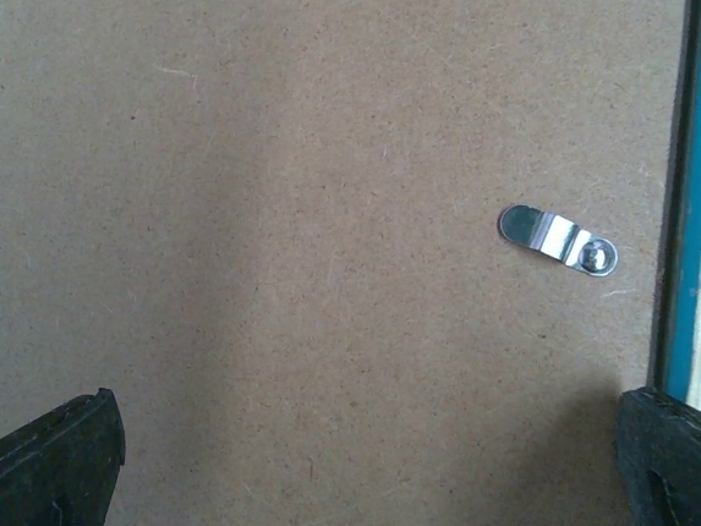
<question>How long is it, the small metal clip @ (x=535, y=229)? Reply in plain English.</question>
<answer>2.6 cm or so.</answer>
<question>What is the distance between the camera and the small metal clip @ (x=535, y=229)? Reply in plain English.</question>
<answer>Roughly 11.3 cm.</answer>
